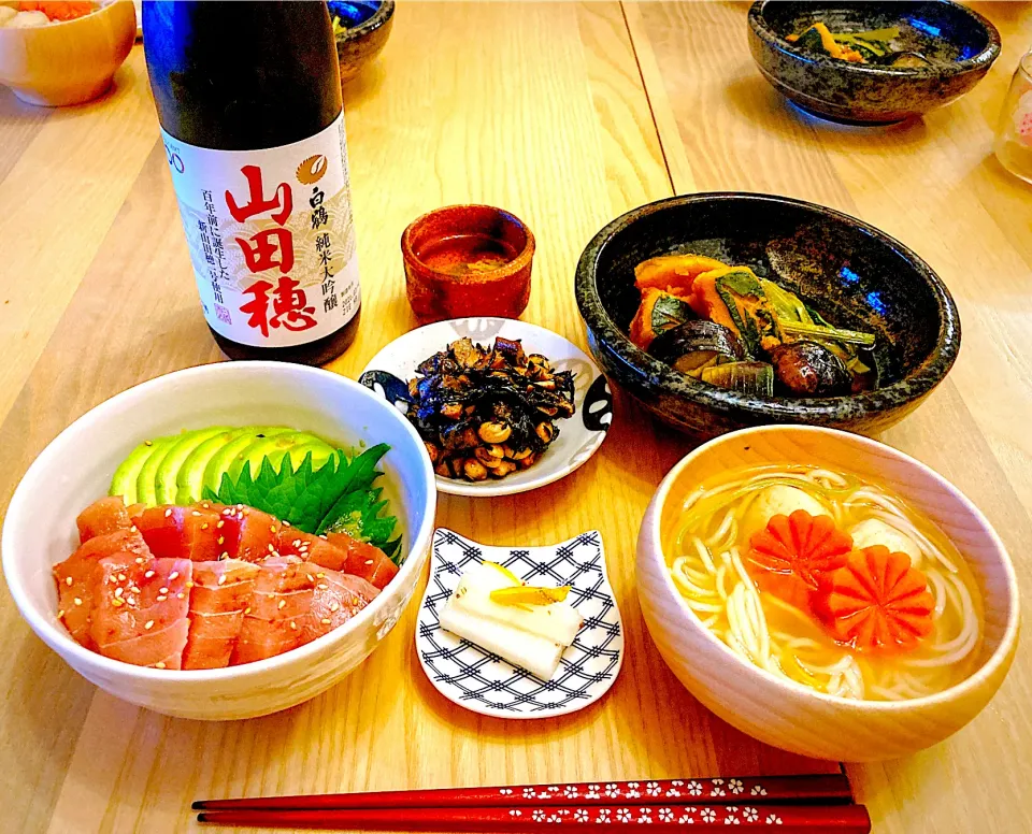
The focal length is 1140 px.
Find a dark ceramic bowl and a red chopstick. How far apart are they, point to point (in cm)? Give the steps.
Dark ceramic bowl: pixel (799, 264), depth ~ 54.9 cm
Red chopstick: pixel (575, 795), depth ~ 37.0 cm
Gap across the image ~ 22.8 cm
Depth gap = 54.9 - 37.0 = 17.9 cm
Total distance = sqrt(gap across the image**2 + depth gap**2) = sqrt(22.8**2 + 17.9**2) = 29.0 cm
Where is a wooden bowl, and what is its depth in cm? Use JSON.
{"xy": [792, 700], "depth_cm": 34.4}
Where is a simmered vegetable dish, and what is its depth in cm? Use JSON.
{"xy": [744, 332], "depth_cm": 49.9}
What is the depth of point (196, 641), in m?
0.356
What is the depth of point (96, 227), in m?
0.601
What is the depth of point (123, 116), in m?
0.705
